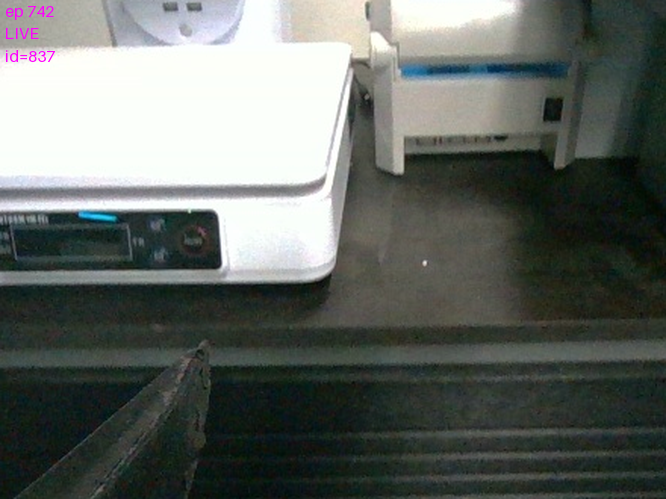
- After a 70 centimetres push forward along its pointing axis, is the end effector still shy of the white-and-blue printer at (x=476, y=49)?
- Nope.
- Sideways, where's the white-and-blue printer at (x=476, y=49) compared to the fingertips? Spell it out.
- Right five centimetres.
